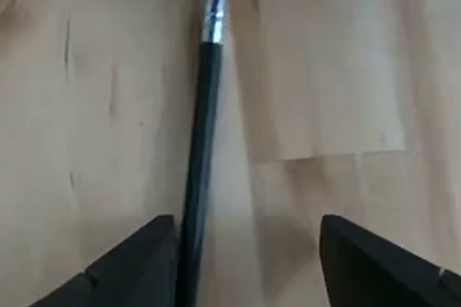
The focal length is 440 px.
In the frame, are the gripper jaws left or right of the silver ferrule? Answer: right
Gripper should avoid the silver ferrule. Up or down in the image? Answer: down
